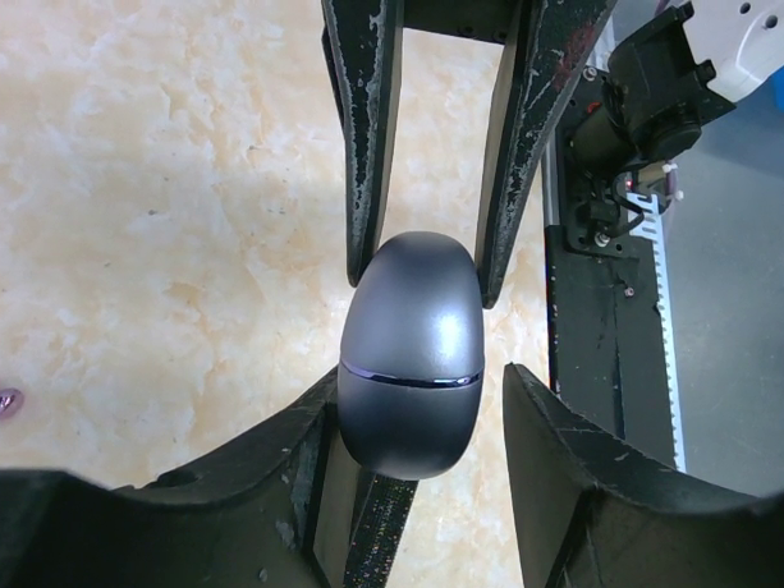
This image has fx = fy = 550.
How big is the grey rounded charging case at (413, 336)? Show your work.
True span ≈ 5.2 cm
Edge pixels: (399, 478), (425, 233)
Span in the image = √((425 - 399)² + (478 - 233)²) = 246 px
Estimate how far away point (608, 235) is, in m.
0.49
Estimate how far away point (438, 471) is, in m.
0.11
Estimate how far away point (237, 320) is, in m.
0.36
